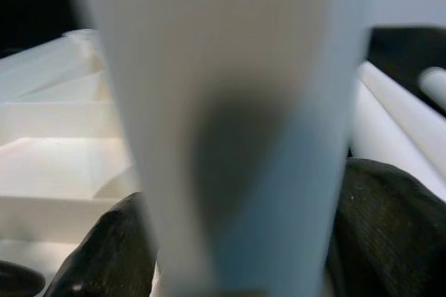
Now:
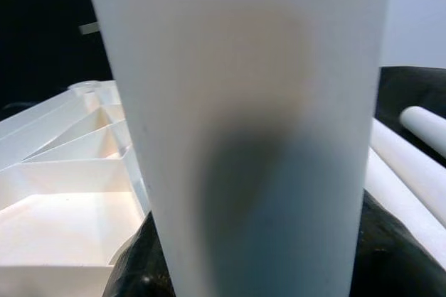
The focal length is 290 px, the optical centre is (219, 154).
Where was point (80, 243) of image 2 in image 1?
[69, 183]
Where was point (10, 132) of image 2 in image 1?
out of view
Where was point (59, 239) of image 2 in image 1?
[48, 178]
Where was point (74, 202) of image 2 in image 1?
[65, 144]
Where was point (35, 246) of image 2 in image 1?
[23, 183]
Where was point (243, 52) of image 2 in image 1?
out of view
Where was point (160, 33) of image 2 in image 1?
out of view
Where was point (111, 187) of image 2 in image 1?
[103, 132]
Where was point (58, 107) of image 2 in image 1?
[51, 51]
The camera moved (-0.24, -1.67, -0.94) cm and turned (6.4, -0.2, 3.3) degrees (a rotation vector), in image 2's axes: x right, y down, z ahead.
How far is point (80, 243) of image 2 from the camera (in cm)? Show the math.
In image 1: (69, 183)
Lens distortion: small
With the camera's turn undone = (69, 183) rotated by (-6.4, 0.2, -3.3) degrees = (70, 225)
Shift in y = 225 − 243 = -18 px
Pixels from centre = 225 − 154 = 71 px
Depth = (focal length × move down − pixels from centre × move ahead) / shift = (290 × (-1.67) − 71 × (-0.94)) / (-18) = (-484.3 − (-66.74)) / (-18) = -417.56 / (-18) = 23.2 cm
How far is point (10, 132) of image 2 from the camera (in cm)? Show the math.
In image 1: out of view, so can't triangulate
Depth ≈ 35.5 cm
